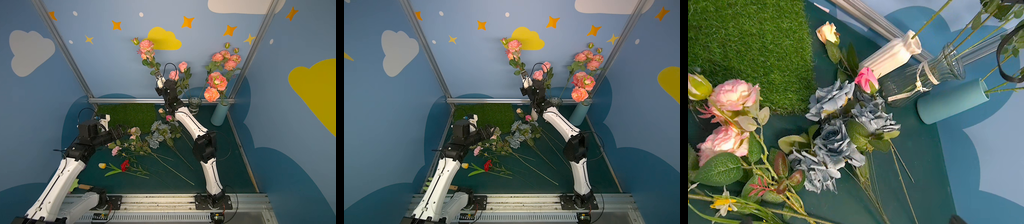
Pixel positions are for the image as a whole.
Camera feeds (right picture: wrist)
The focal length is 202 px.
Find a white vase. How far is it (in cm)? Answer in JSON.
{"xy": [891, 54], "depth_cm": 45.0}
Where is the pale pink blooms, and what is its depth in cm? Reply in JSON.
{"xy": [733, 95], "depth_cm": 25.4}
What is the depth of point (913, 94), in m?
0.543
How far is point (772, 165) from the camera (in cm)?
31.9
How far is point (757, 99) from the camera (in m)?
0.281
